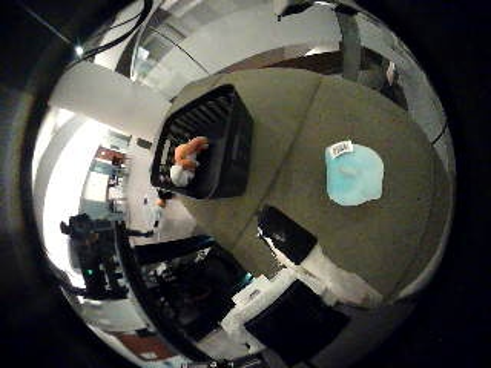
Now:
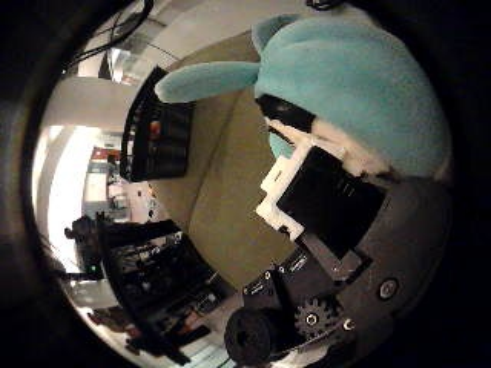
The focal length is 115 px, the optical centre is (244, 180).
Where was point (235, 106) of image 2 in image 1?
[296, 144]
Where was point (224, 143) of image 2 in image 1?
[288, 174]
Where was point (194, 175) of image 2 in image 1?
[252, 198]
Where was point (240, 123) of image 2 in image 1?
[302, 160]
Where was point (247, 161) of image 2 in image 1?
[310, 191]
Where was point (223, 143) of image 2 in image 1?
[287, 173]
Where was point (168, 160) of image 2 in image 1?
[236, 182]
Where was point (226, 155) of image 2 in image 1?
[290, 184]
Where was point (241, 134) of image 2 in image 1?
[304, 169]
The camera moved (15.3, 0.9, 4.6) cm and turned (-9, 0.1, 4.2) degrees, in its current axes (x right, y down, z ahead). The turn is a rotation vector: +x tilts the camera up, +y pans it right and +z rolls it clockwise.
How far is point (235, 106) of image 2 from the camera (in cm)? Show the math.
Match in image 1: (296, 144)
Lens distortion: too large to triangulate
Depth: about 22.5 cm
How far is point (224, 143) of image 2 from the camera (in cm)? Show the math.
Match in image 1: (288, 174)
Lens distortion: small
With the camera's turn undone = (288, 174) rotated by (9, -0.1, -4.2) degrees = (288, 152)
Parallax in x = 288 - 224 = 64 px
Pixels from centre = 288 - 244 = 44 px
Depth = (focal length * move right - pixels from centre * move ahead) / parallax = (115 * 15.3 - 44 * 4.6) / 64 = (1759.5 - 202.4) / 64 = 1557.1 / 64 = 24.3 cm
